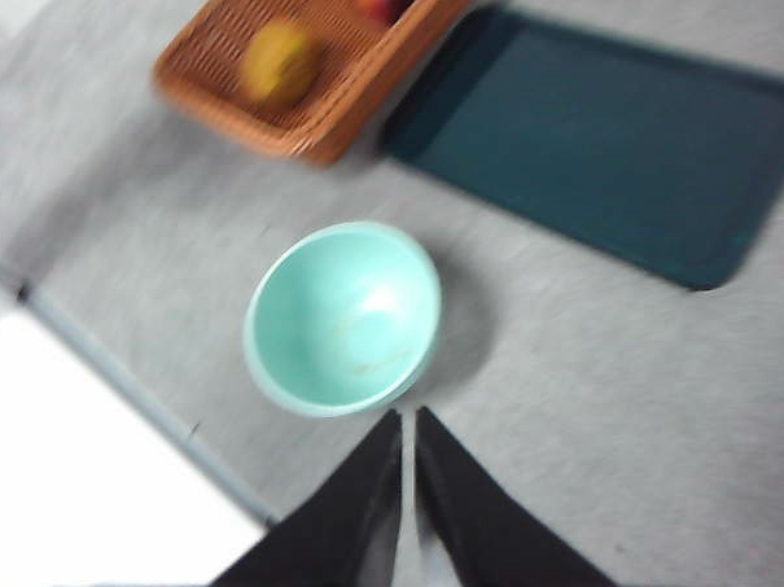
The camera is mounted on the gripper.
How far away from the viewer does the dark tray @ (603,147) sit (cm)? Number only.
39.8
To line the hand up with the dark tray, how far left or right, and how far up or down (cm)? Number only. Use signs: + is right and up.
+13.4, +1.7
How far must the jaws travel forward to reach the level of the bowl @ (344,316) (cm)? Number only.
26.3
Where is the bowl left-right relative to the gripper fingers, and how far (cm)? Number only. Use signs: + is right.
-4.3
